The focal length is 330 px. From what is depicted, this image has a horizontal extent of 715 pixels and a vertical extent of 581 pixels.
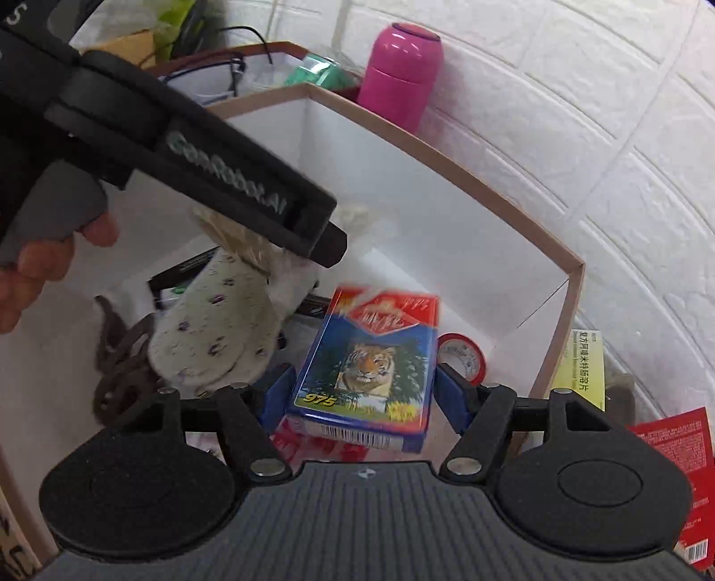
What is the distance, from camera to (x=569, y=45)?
0.169 metres

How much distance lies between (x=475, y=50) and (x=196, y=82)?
316 mm

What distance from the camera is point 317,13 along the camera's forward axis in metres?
0.314

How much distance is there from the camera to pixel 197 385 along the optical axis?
14.9 cm

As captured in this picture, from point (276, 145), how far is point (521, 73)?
0.221 meters

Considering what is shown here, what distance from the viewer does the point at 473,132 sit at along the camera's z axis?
0.273 metres

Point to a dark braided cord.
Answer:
(121, 367)

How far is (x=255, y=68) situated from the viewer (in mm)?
354

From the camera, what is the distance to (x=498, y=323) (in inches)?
9.70

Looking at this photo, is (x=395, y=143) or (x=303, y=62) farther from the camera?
(x=303, y=62)

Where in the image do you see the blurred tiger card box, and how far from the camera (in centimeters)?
(371, 367), 12.6 centimeters

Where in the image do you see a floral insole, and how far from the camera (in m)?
(215, 335), 0.170 m

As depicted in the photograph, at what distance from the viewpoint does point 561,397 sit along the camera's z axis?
0.081 metres

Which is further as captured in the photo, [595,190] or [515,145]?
[515,145]

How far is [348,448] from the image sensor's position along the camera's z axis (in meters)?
0.165

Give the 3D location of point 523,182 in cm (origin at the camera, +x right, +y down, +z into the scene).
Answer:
(13.8, -9.4, 26.2)

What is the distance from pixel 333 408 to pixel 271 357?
8.6cm

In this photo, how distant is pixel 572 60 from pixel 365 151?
189mm

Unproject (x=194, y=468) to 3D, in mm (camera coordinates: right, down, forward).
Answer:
(-33, 34, 51)

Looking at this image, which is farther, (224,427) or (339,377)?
(339,377)

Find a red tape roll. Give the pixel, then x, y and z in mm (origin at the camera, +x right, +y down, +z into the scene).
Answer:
(463, 358), at (71, 51, 237)
